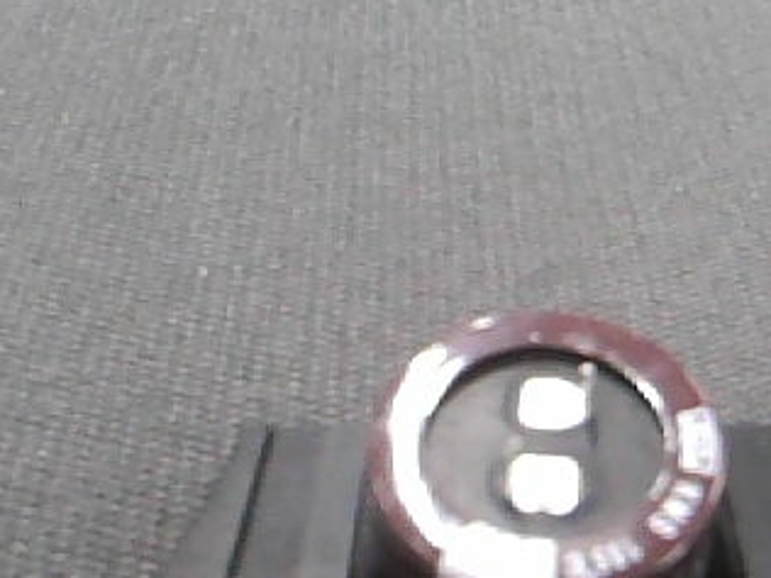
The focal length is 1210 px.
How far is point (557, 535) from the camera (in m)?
0.085
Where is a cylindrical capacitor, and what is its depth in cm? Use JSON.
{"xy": [547, 452], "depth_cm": 9.0}
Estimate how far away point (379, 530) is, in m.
0.086
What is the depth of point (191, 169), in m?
0.180
